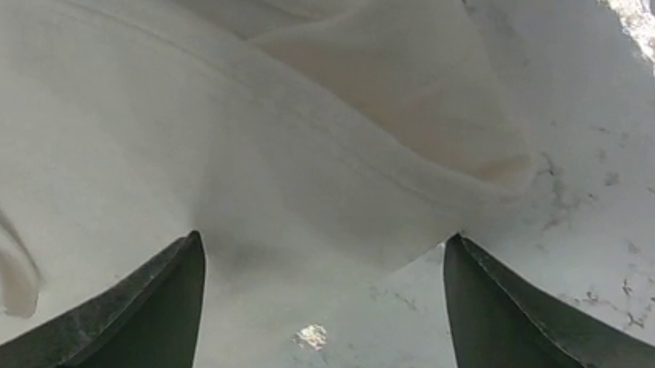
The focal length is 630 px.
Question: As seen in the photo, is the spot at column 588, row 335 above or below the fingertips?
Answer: Below

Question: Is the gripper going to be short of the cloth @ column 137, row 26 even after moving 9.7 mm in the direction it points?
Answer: Yes

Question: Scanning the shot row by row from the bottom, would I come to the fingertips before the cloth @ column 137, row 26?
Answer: Yes

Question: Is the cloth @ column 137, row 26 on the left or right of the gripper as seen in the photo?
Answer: Left

